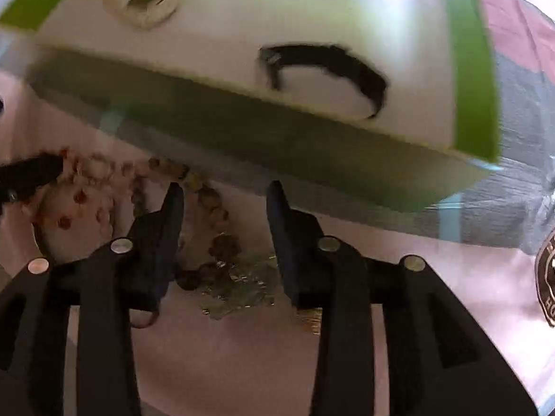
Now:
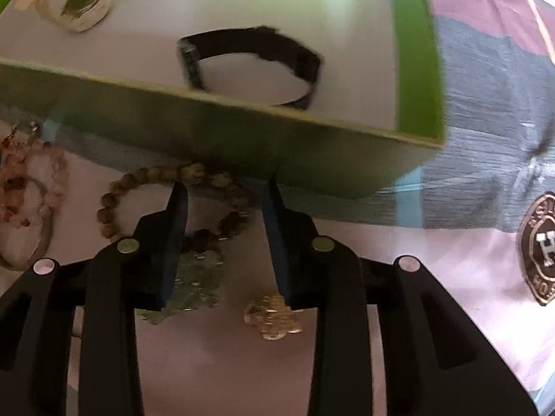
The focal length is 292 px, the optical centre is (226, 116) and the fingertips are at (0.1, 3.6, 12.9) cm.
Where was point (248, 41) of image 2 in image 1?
[321, 56]
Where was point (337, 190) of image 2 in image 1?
[391, 202]
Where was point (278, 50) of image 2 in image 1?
[348, 68]
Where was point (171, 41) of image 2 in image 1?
[248, 48]
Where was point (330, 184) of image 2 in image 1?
[386, 195]
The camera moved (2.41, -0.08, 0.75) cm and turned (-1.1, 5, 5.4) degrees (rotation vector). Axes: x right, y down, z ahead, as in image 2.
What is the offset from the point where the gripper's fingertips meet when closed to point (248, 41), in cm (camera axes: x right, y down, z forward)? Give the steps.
Same point in image 1: (321, 56)
Lens distortion: too large to triangulate
Depth ~ 14.7 cm
Right of the camera = (x - centre x) * depth / focal length = (248 - 226) * 14.7 / 292 = 1.1 cm
Down from the camera = (y - centre y) * depth / focal length = (41 - 116) * 14.7 / 292 = -3.8 cm
Offset = (right, down, depth) - fingertips = (1.1, -3.8, 14.7) - (0.1, 3.6, 12.9) = (1.0, -7.4, 1.8) cm
Between the fingers? no
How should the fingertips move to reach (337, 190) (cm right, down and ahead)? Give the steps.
Same point in image 1: (391, 202)
Lens distortion: too large to triangulate
Depth ~ 11.6 cm
Right of the camera ~ 4.8 cm
Down from the camera ~ 3.1 cm
Offset = (right, down, depth) - fingertips = (4.8, 3.1, 11.6) - (0.1, 3.6, 12.9) = (4.7, -0.5, -1.3) cm
Between the fingers? maybe
